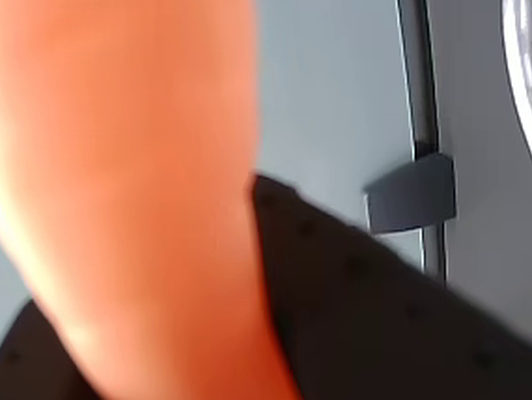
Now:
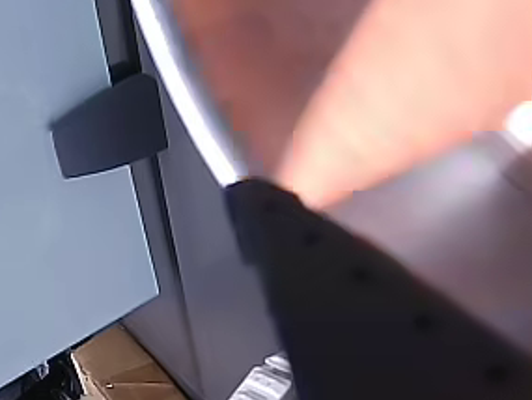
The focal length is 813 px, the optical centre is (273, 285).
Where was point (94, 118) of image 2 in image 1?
[398, 187]
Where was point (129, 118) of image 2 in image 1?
[426, 190]
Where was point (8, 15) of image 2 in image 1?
[338, 92]
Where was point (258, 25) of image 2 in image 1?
out of view
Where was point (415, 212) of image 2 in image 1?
out of view
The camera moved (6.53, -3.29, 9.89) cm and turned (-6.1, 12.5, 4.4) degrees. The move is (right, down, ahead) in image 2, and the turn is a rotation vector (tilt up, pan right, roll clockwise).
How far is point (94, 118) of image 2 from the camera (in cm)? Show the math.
Match in image 1: (398, 187)
Lens distortion: too large to triangulate
Depth by eye ≈ 46.7 cm
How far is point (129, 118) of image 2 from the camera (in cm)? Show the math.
Match in image 1: (426, 190)
Lens distortion: too large to triangulate
Depth by eye ≈ 48.0 cm
